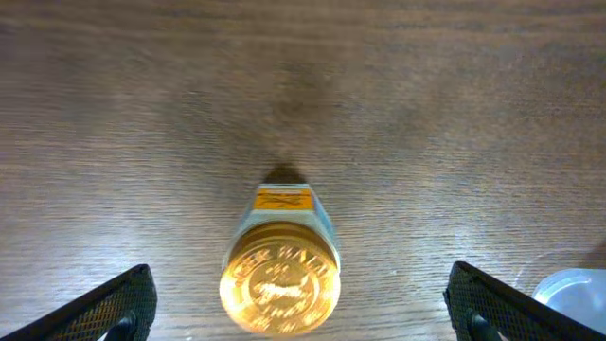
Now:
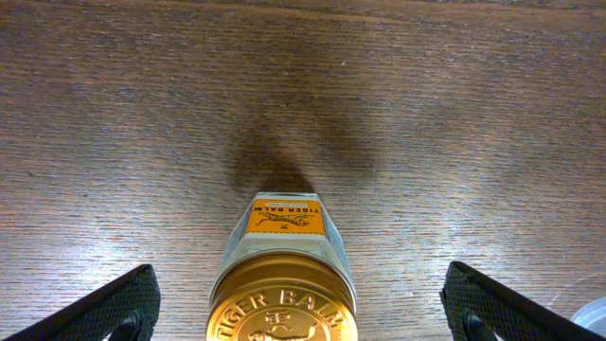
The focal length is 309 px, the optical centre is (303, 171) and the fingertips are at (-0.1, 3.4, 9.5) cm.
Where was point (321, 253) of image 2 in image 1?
[311, 224]
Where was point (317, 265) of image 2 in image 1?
[307, 230]
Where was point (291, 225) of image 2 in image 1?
[287, 205]
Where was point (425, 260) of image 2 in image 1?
[405, 241]
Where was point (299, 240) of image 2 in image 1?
[293, 214]
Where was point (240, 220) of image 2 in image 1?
[246, 207]
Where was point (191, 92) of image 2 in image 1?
[206, 103]
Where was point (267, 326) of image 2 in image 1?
[270, 276]
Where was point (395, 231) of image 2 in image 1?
[377, 216]
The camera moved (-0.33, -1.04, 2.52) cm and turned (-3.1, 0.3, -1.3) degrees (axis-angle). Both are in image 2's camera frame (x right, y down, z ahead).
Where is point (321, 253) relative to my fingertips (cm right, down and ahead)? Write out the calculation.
Same point in image 1: (311, 224)
Lens distortion: small
With the camera's turn undone = (311, 224) rotated by (3.1, -0.3, 1.3) degrees = (308, 207)
Parallax in y = 207 - 253 = -46 px
Pixels from centre = 207 - 171 = 36 px
Depth = (focal length * move down - pixels from centre * move ahead) / parallax = (309 * (-1.04) - 36 * 2.52) / (-46) = (-321.36 - 90.72) / (-46) = -412.08 / (-46) = 9.0 cm
Right of the camera = (x - centre x) * depth / focal length = (321 - 303) * 9.0 / 309 = 0.5 cm
Down from the camera = (y - centre y) * depth / focal length = (253 - 171) * 9.0 / 309 = 2.4 cm
Offset = (right, down, depth) - fingertips = (0.5, 2.4, 9.0) - (-0.1, 3.4, 9.5) = (0.6, -1.0, -0.5) cm
If I closed now, would that point be between the fingertips? maybe
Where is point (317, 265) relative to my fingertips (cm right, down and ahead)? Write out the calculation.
Same point in image 1: (307, 230)
Lens distortion: small
With the camera's turn undone = (307, 230) rotated by (3.1, -0.3, 1.3) degrees = (304, 213)
Parallax in y = 213 - 265 = -52 px
Pixels from centre = 213 - 171 = 42 px
Depth = (focal length * move down - pixels from centre * move ahead) / parallax = (309 * (-1.04) - 42 * 2.52) / (-52) = (-321.36 - 105.84) / (-52) = -427.2 / (-52) = 8.2 cm
Right of the camera = (x - centre x) * depth / focal length = (317 - 303) * 8.2 / 309 = 0.4 cm
Down from the camera = (y - centre y) * depth / focal length = (265 - 171) * 8.2 / 309 = 2.5 cm
Offset = (right, down, depth) - fingertips = (0.4, 2.5, 8.2) - (-0.1, 3.4, 9.5) = (0.5, -0.9, -1.3) cm
If I closed now, would that point be between the fingertips? maybe
